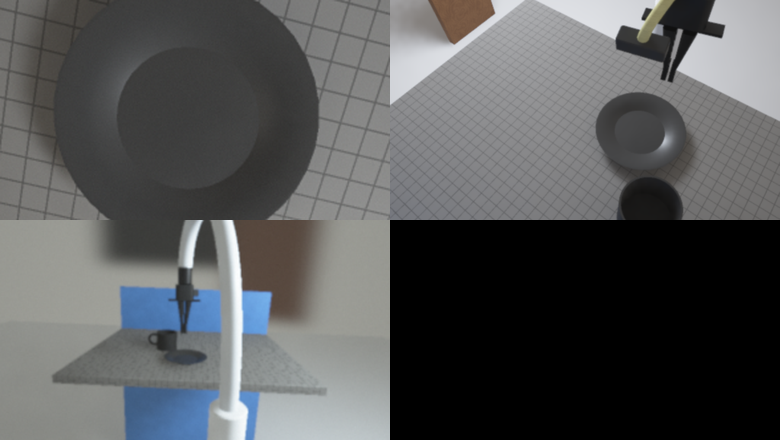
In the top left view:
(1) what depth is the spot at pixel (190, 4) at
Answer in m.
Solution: The spot at pixel (190, 4) sits about 0.226 meters away.
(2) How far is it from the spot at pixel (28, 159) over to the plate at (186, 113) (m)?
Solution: 0.115 meters
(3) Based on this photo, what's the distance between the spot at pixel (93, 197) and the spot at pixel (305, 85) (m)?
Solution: Roughly 0.156 meters in a straight line.
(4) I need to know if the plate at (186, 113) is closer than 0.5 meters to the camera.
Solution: Yes.
